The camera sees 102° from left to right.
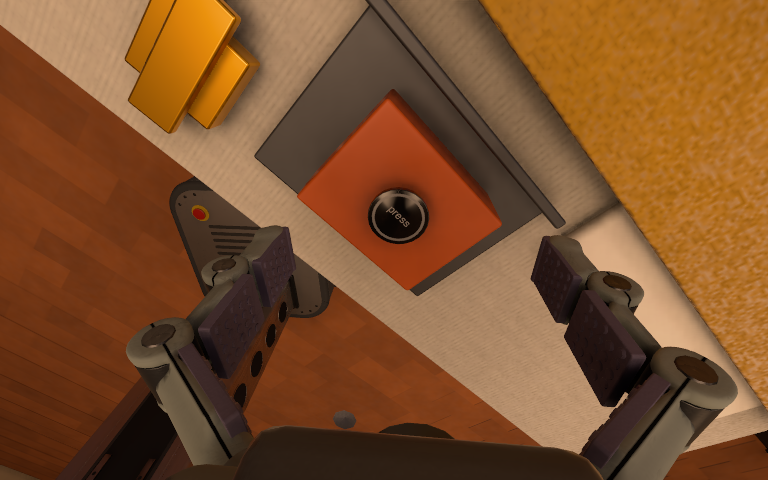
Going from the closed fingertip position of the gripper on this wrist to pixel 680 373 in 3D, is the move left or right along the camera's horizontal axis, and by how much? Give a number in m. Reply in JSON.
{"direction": "right", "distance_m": 0.056}

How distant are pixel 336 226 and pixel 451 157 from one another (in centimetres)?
8.6

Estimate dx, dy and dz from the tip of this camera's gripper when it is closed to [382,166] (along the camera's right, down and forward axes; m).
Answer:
(-0.013, -0.046, 0.038)

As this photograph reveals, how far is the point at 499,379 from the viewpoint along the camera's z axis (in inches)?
13.75

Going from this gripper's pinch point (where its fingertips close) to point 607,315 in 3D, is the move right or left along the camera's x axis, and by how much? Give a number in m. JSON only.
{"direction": "right", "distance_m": 0.052}

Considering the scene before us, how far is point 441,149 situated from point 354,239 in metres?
0.08

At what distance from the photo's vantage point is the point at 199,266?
949mm

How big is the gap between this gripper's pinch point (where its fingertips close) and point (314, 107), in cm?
13.1

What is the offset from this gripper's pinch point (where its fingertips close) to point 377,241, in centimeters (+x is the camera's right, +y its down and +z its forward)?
(-1.6, -0.4, 6.4)

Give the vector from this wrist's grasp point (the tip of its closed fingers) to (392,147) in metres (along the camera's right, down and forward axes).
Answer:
(-0.007, -0.055, 0.032)

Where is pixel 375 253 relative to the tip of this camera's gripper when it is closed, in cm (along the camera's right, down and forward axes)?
(-1.8, 0.4, 6.9)

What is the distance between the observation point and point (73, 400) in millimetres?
1917

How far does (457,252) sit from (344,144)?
9.6 centimetres

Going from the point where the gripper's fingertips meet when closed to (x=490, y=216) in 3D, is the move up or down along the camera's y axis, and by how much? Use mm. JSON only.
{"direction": "up", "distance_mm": 19}

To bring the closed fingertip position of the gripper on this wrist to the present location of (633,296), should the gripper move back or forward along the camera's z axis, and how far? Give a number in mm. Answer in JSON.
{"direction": "back", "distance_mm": 44}

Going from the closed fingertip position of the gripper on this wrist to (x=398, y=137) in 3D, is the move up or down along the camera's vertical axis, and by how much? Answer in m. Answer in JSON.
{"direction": "up", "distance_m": 0.060}

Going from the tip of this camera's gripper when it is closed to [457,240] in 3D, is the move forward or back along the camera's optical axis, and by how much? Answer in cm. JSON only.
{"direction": "forward", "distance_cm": 5.9}

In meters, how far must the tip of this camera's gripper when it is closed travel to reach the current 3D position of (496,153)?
0.10

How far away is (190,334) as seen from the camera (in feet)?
0.28

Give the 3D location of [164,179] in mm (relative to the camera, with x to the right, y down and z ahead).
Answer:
(-756, -209, 1086)
